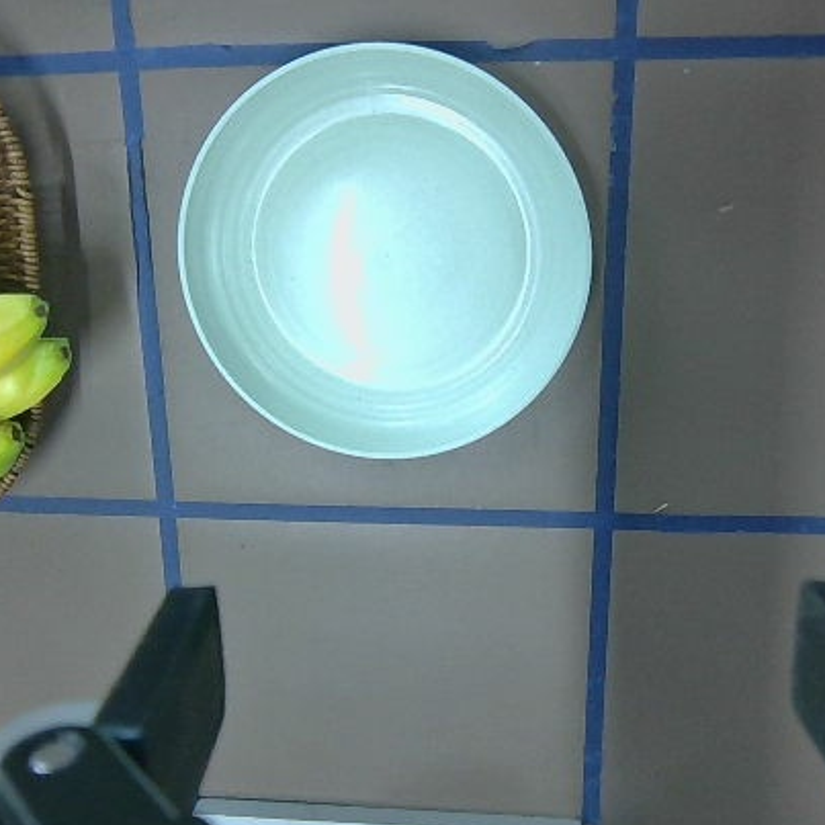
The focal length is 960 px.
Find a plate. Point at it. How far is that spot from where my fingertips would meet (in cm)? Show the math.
Where the fingertips would meet: at (507, 601), depth ≈ 15.9 cm
Plate: at (383, 248), depth ≈ 47.3 cm
Ahead = object depth - fingertip depth = 47.3 - 15.9 = 31.4 cm
Right of the fingertips ≈ -3.9 cm
Down from the fingertips ≈ -9.8 cm
Total distance = √(ahead² + right² + down²) = √(31.4² + (-3.9)² + (-9.8)²) = 33.1 cm
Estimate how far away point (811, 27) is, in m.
0.434
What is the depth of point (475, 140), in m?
0.451
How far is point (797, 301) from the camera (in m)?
0.467
